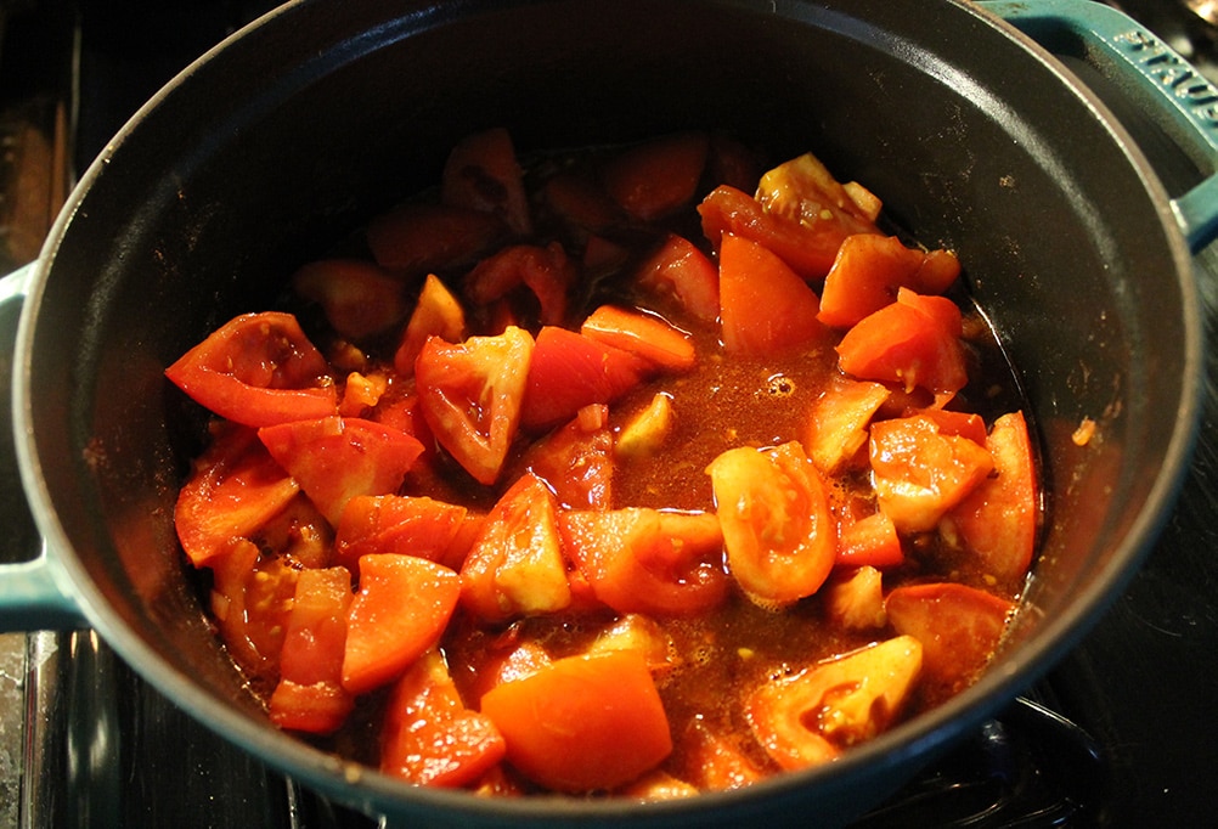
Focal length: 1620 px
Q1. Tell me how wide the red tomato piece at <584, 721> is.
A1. about 1.7 inches

